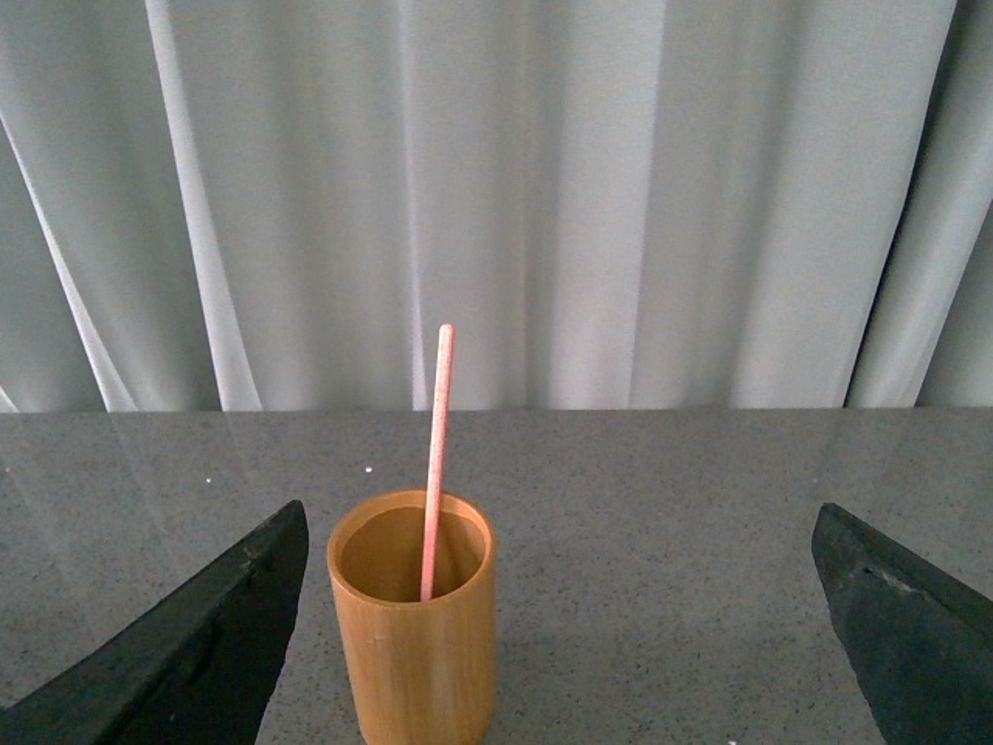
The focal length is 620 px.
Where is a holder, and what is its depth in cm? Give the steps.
Position in the image: (411, 669)
Edges: (337, 616), (494, 616)
Size in the image = 494 − 337 = 157 px
True size ≈ 7.7 cm
Depth = focal length × true size / size in the image = 620 × 7.7 / 157 = 30.4 cm
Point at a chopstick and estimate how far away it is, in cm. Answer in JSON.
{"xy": [438, 450], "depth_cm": 32.7}
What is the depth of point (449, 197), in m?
0.535
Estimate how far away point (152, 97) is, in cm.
51.8
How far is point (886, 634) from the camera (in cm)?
8.3
